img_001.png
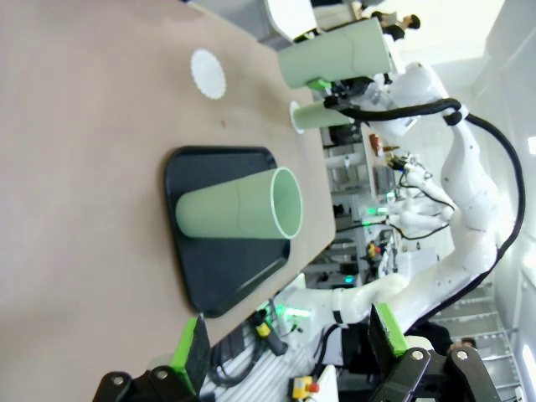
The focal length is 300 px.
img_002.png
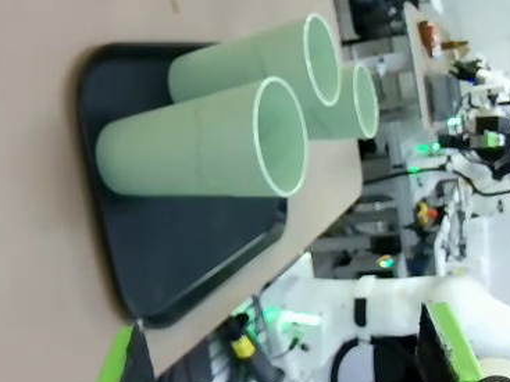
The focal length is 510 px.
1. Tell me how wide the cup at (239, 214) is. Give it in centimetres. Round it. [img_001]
7
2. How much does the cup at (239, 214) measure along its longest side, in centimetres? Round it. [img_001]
17
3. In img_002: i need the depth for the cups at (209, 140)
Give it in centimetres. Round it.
34
